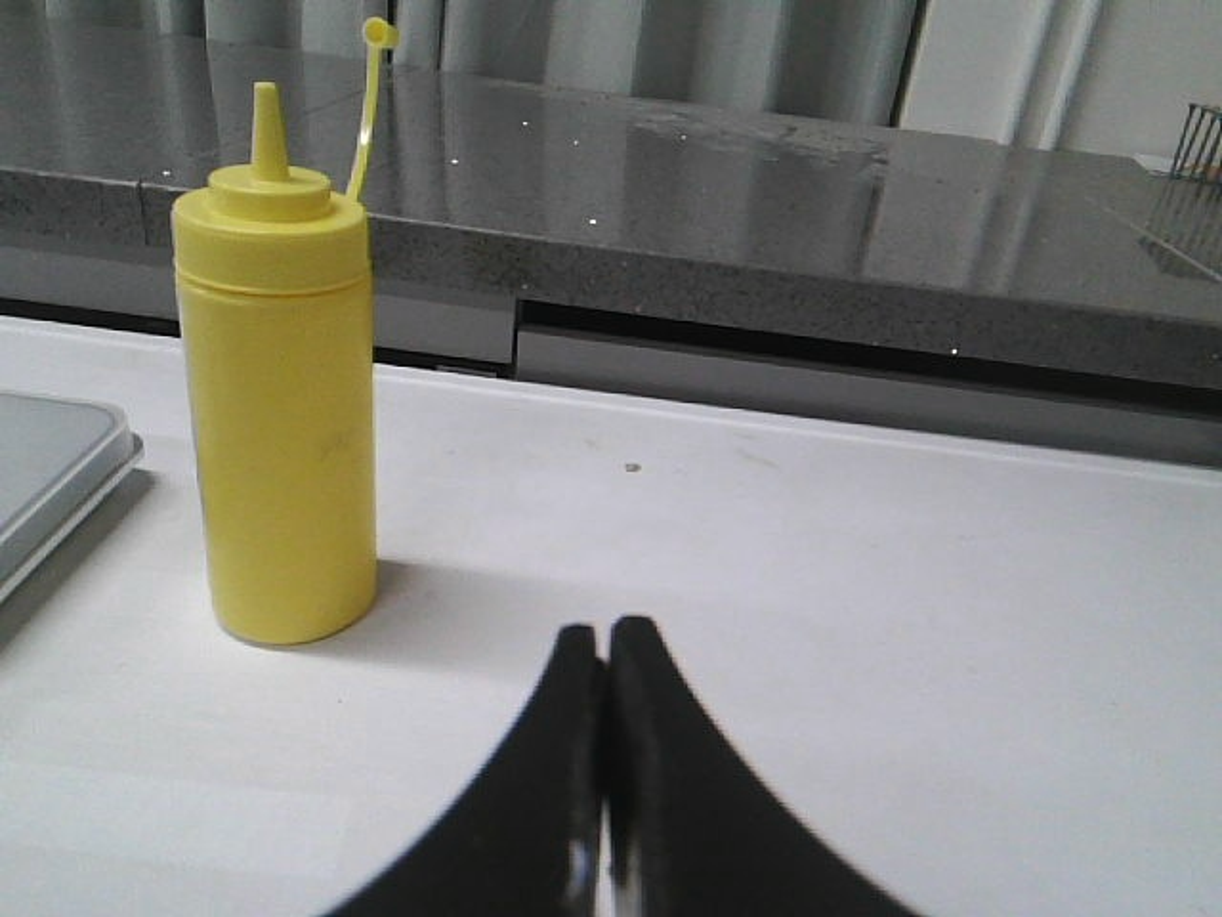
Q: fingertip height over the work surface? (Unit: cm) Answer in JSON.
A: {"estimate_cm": 16.8}
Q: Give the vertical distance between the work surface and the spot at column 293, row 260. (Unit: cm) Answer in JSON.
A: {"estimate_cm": 15.2}
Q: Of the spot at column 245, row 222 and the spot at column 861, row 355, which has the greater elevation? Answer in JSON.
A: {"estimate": "spot at column 245, row 222"}
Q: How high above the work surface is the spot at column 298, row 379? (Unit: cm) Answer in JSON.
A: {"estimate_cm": 11.2}
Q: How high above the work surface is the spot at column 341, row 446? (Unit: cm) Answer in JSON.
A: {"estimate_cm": 8.3}
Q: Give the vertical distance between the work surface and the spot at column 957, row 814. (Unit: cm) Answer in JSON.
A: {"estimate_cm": 0.0}
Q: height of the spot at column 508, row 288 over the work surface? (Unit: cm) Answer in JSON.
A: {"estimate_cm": 6.2}
